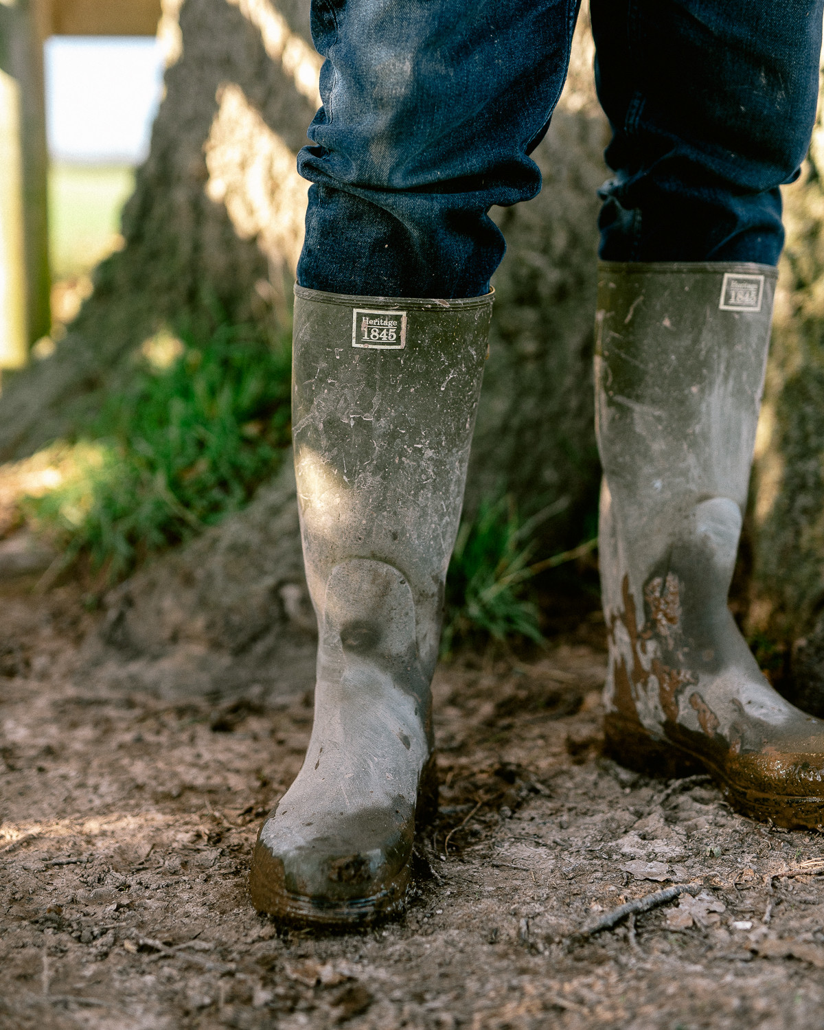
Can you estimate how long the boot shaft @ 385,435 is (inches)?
about 10.8 inches
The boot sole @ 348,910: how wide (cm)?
about 9.0 centimeters
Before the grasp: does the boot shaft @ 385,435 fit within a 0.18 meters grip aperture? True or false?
true
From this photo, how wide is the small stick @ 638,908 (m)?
about 0.009 meters
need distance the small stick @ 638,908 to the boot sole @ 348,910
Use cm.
about 19.5 centimeters
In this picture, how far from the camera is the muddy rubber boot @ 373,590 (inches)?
about 39.8 inches
